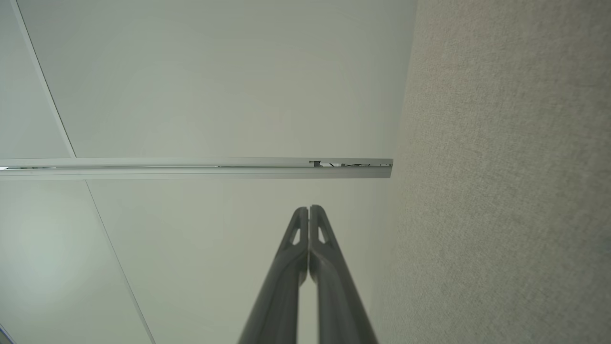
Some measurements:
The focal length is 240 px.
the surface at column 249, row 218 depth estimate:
82 cm
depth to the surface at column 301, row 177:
76 cm
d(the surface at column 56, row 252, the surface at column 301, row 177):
101 cm
